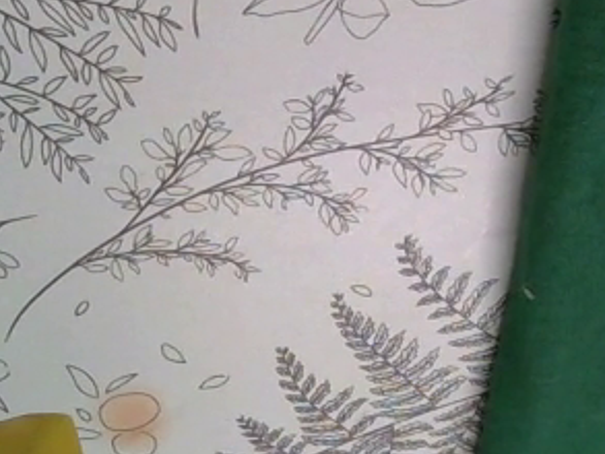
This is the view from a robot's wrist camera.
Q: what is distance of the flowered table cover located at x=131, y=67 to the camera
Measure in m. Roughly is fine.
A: approx. 0.15 meters
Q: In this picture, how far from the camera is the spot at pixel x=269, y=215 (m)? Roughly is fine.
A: approx. 0.17 meters
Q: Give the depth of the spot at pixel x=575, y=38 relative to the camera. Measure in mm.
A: approx. 151 millimeters
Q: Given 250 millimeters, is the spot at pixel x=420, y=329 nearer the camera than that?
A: yes
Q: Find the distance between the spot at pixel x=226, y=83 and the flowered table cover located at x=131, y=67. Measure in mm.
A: approx. 17 millimeters
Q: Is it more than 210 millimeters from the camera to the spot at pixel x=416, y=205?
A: no
